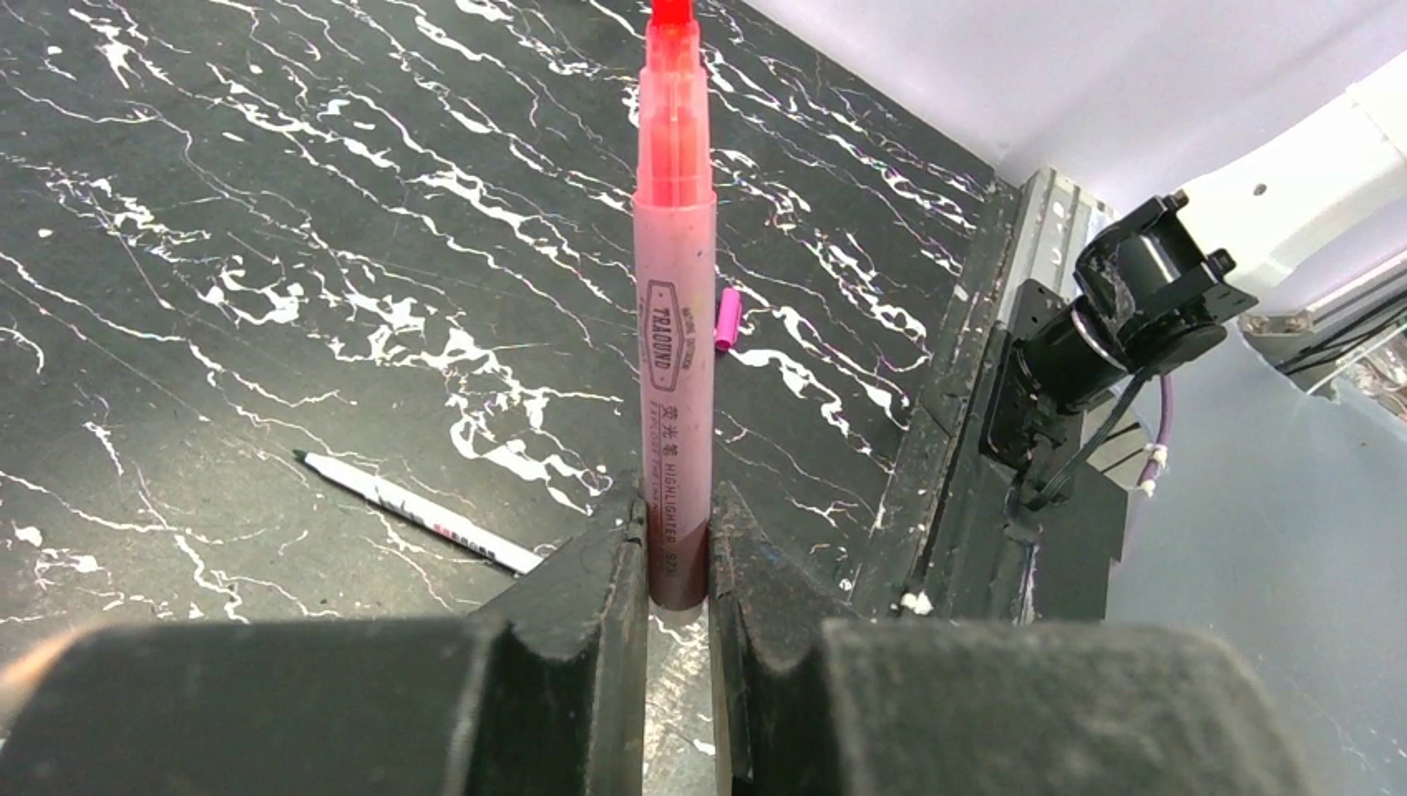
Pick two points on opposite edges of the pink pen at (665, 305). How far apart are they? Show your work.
Actual size ≈ 1.0 cm
Opposite edges: (639, 305), (712, 305)
Size in pixels = 712 - 639 = 73 px
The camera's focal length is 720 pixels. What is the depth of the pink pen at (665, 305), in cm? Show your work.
Depth = focal length * actual size / size in pixels = 720 * 1.0 / 73 = 9.9 cm
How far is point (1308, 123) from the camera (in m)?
0.366
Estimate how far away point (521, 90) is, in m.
0.489
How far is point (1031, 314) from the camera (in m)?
0.560
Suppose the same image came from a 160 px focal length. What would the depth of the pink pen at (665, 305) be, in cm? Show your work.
Depth = focal length * actual size / size in pixels = 160 * 1.0 / 73 = 2.2 cm
